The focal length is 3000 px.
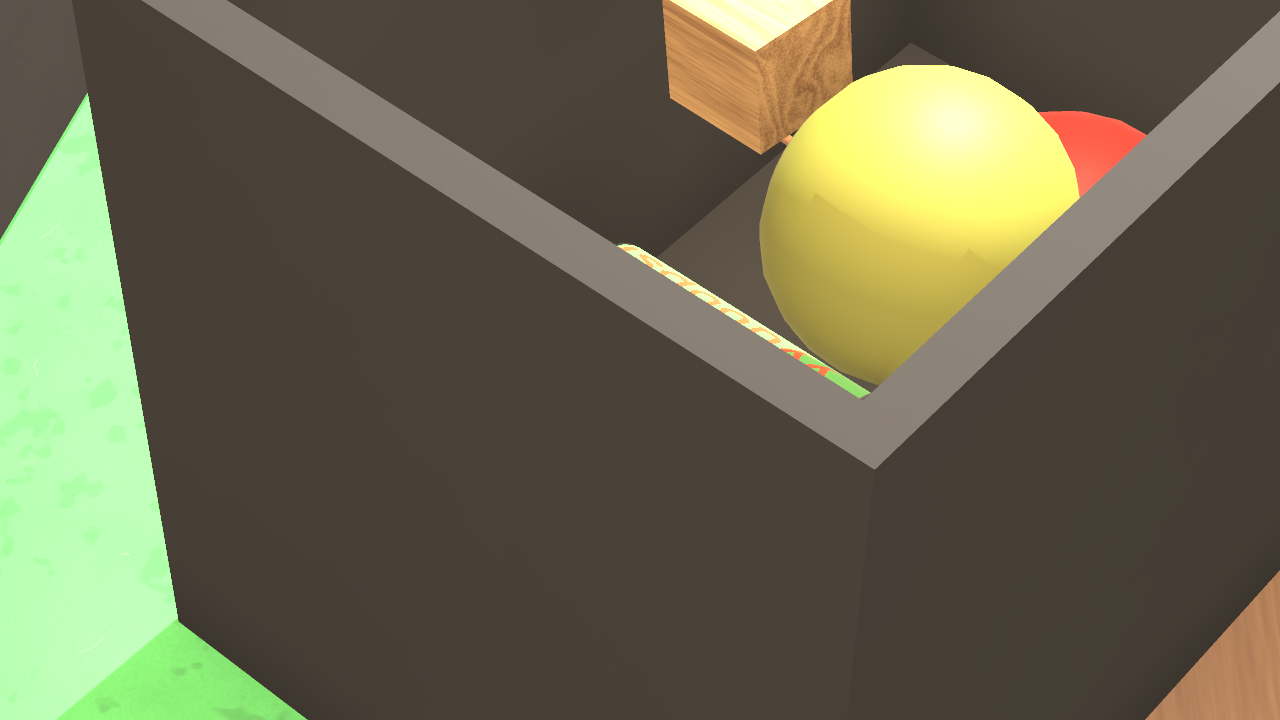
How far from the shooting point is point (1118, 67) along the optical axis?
2.753 ft

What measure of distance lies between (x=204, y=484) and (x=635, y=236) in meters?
0.171

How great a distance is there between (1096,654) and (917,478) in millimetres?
165

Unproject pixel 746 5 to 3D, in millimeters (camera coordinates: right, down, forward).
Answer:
(24, -81, 688)

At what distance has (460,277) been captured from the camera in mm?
558

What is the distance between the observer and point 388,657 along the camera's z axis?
680 mm

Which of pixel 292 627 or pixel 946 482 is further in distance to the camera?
pixel 292 627

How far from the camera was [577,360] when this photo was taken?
0.547 meters

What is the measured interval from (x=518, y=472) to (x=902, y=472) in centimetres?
10.0

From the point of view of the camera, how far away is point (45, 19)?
1.350 metres

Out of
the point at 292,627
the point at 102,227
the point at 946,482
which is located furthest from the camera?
the point at 102,227

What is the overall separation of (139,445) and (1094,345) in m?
0.318

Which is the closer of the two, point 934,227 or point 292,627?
point 934,227

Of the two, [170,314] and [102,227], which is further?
[102,227]

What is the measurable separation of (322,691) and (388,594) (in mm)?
66

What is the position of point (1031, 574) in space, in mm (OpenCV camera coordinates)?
(78, 43, 602)

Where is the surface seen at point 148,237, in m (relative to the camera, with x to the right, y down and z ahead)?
(-0.104, -0.026, 0.637)

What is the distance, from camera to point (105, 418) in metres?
0.798

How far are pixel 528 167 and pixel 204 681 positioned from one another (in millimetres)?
151

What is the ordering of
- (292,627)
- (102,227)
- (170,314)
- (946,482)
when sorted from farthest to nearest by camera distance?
(102,227)
(292,627)
(170,314)
(946,482)

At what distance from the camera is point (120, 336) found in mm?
818

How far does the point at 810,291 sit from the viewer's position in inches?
26.75

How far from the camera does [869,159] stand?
26.35 inches
